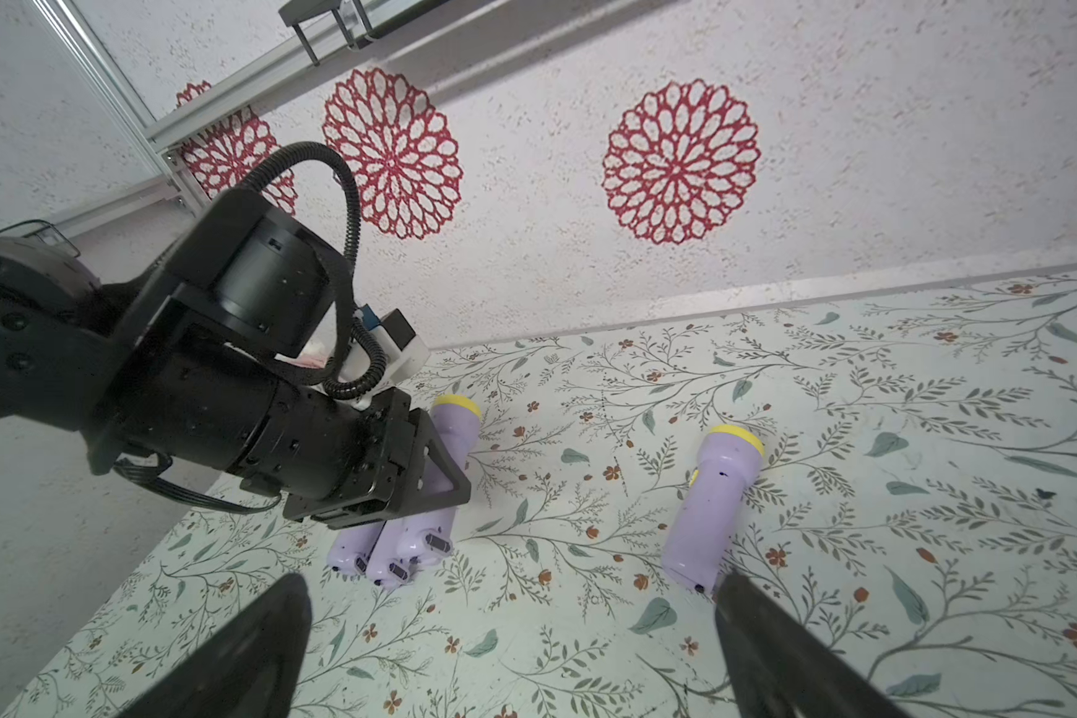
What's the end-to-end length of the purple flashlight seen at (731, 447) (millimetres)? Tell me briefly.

Roughly 124 mm.

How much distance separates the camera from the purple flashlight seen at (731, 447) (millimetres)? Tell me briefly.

Looks like 330 mm.

